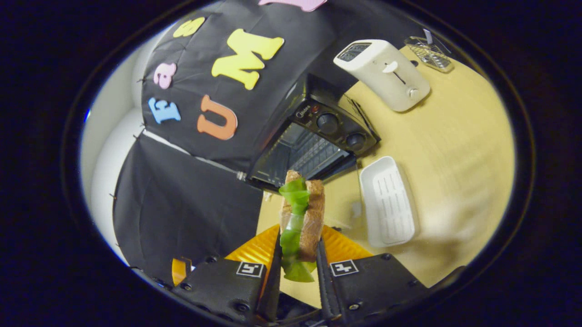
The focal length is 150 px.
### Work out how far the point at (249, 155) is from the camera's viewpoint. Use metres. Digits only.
0.984

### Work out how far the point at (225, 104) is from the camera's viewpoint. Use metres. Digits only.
0.677

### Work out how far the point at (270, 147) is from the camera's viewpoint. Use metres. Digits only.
0.279

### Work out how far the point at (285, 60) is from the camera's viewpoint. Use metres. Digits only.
0.457

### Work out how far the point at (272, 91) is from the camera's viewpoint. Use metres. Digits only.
0.598

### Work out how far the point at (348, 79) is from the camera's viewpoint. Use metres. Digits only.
0.482

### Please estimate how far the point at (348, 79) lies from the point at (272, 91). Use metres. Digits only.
0.355

